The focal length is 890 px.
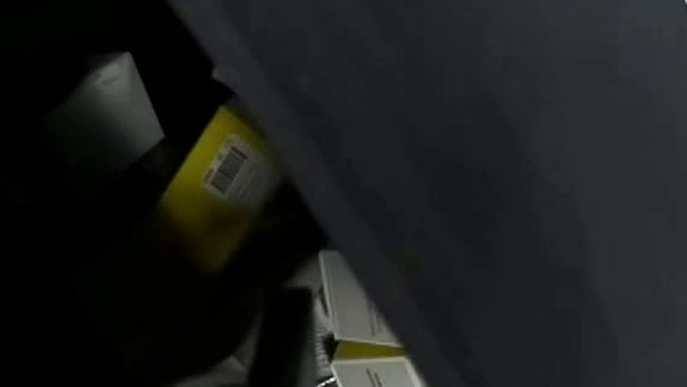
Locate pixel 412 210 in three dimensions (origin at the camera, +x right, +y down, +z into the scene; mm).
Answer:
(10, 3, 133)

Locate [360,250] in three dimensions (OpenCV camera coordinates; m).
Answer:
(0.002, 0.008, 0.121)

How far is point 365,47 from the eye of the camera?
5.50 inches

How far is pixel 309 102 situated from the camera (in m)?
0.12

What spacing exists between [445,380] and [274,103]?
1.83 inches

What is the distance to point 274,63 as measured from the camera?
11.6 cm

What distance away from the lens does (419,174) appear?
140mm

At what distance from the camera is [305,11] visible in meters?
0.13

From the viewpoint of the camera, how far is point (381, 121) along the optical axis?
135 mm

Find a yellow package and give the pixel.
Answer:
(222, 181)

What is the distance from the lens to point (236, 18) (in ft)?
0.37

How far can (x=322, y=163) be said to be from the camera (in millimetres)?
117
